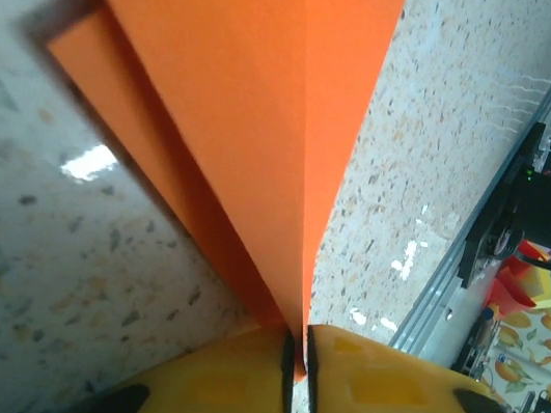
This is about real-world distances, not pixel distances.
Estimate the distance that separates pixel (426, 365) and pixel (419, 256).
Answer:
Best guess: 0.138 metres.
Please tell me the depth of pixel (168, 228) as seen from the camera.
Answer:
Depth: 0.062 metres.
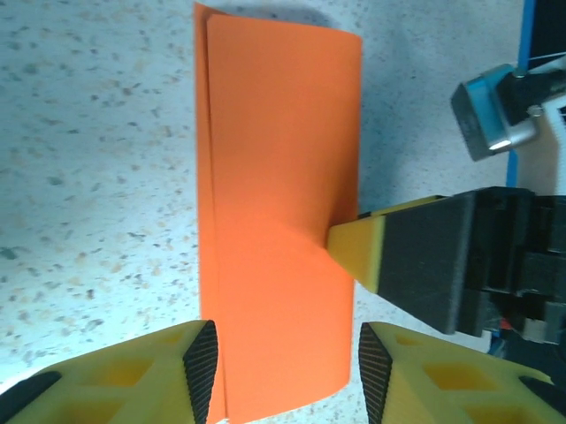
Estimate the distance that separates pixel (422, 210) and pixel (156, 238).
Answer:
Best guess: 0.111 metres.
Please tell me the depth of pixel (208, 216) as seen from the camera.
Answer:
Depth: 0.157 metres.
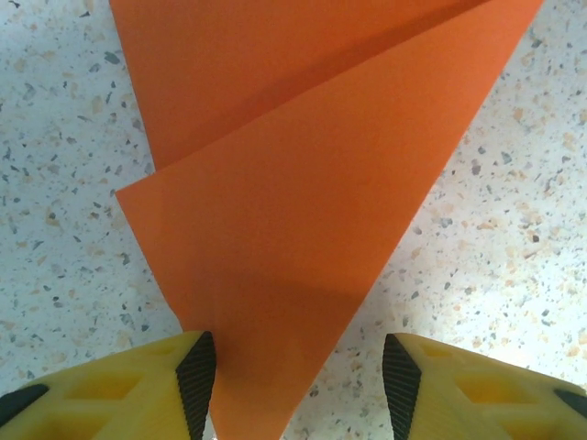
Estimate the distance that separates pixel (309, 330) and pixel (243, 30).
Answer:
Best guess: 0.090 metres.
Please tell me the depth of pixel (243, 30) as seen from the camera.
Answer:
Depth: 0.105 metres.
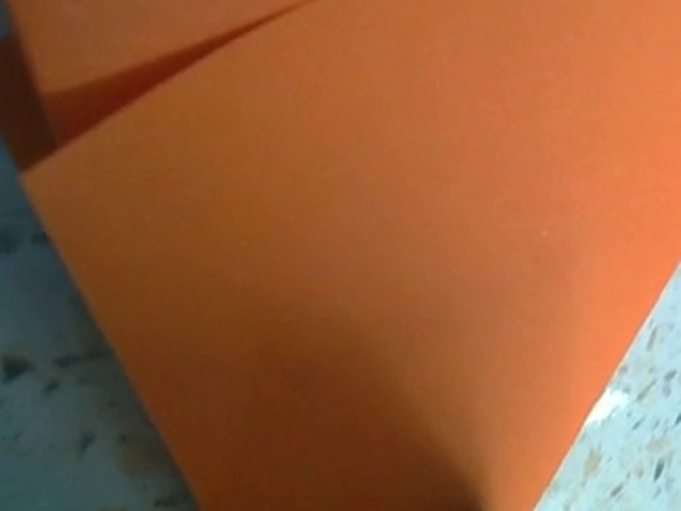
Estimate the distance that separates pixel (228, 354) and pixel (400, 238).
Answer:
Best guess: 0.017 metres.
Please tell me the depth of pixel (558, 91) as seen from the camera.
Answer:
Depth: 0.070 metres.
